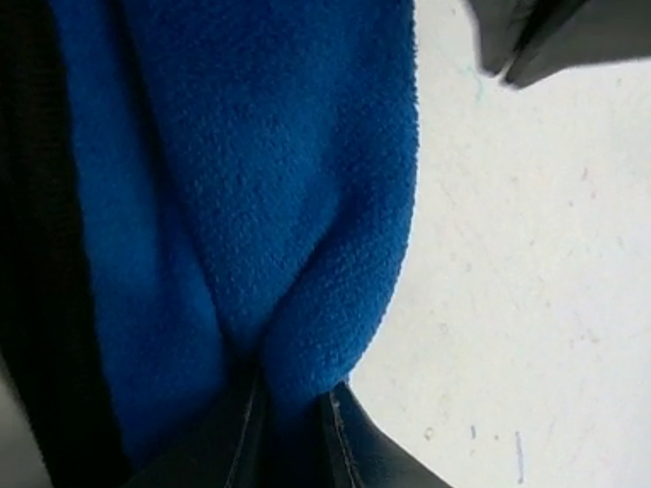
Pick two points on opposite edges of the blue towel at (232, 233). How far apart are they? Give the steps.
Physical span ≈ 6.0 cm
Edges: (85, 235), (407, 231)
Span in the image = √((407 − 85)² + (235 − 231)²) = 322 px
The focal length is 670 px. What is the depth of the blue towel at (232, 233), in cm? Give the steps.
Depth = focal length × physical span ÷ span in the image = 670 × 6.0 ÷ 322 = 12.5 cm
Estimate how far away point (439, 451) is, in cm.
23.3
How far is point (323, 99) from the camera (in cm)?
12.3
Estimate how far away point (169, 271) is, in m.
0.125
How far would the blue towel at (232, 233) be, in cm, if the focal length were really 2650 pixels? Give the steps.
Depth = focal length × physical span ÷ span in the image = 2650 × 6.0 ÷ 322 = 49.4 cm
